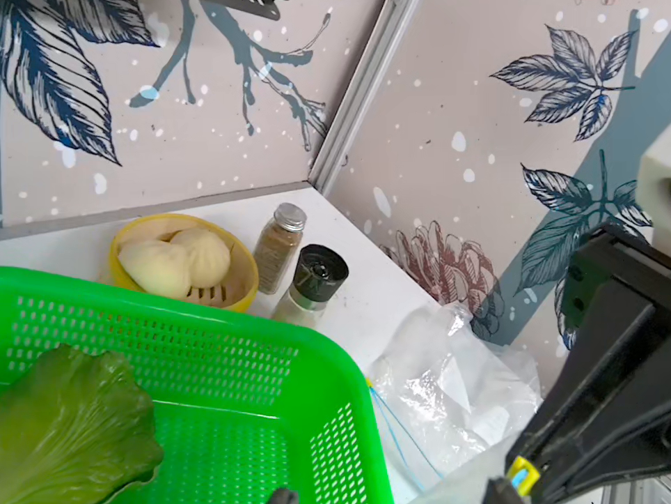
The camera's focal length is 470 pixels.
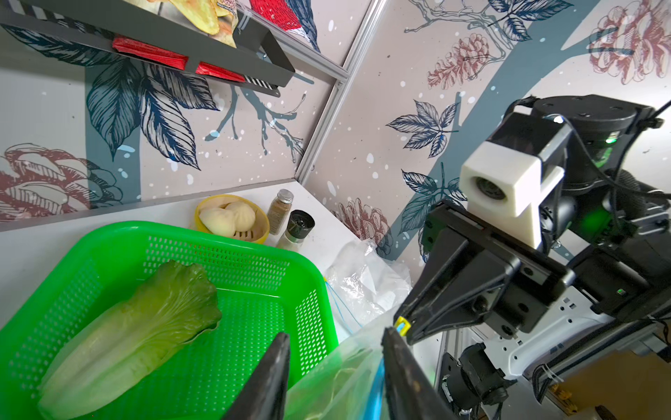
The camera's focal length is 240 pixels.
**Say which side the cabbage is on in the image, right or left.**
left

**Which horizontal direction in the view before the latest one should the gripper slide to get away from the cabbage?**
right

